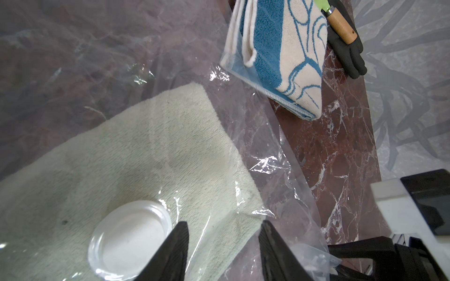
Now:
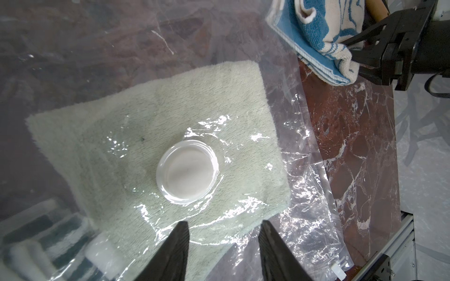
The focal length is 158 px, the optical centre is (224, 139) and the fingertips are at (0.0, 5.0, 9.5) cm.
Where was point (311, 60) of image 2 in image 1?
[275, 97]
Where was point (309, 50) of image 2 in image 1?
[270, 89]
